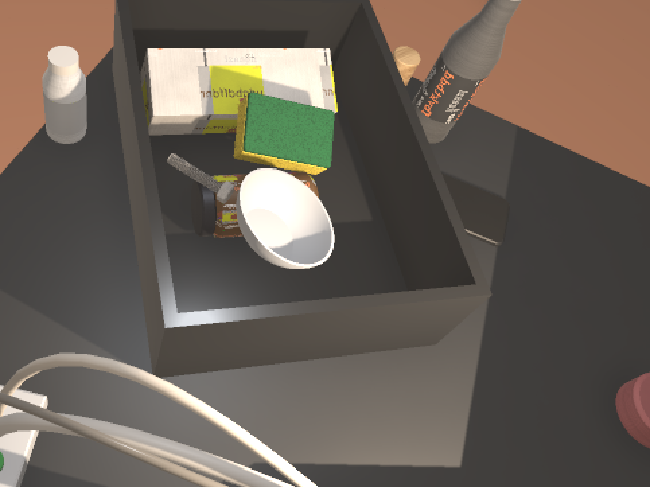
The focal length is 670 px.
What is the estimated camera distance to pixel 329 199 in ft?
2.603

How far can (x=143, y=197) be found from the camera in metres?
0.602

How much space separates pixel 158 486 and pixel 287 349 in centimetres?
16.9

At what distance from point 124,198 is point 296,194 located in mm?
191

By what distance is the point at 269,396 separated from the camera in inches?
25.70

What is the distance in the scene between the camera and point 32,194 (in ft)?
2.247

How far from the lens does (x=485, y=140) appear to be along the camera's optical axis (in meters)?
0.923

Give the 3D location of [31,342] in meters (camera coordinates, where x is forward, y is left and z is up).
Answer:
(0.606, 0.275, -0.094)

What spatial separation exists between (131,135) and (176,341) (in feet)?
0.751

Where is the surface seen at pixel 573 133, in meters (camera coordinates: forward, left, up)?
(2.262, -0.779, 0.349)

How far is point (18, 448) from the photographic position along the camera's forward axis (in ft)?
1.752

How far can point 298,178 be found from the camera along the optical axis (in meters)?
0.713

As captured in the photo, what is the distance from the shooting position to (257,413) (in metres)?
0.640

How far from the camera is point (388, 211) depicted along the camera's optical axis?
2.585 feet

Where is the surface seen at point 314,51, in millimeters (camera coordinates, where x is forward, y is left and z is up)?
(779, 13, 221)
